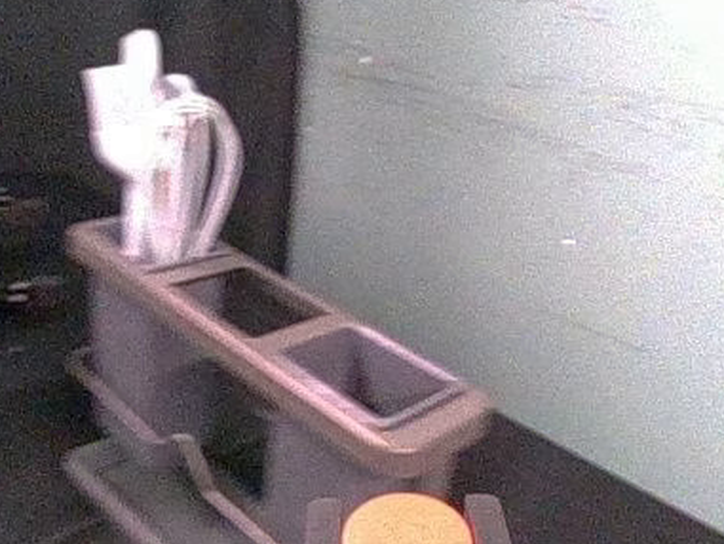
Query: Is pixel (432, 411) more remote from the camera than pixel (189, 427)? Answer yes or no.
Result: No.
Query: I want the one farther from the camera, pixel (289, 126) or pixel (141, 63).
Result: Pixel (289, 126).
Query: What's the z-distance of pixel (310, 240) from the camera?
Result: About 44.6 inches.
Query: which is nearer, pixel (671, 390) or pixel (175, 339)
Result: Pixel (175, 339).
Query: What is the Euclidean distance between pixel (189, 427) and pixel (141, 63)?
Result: About 7.9 inches.
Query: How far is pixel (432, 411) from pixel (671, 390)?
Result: About 24.9 inches.
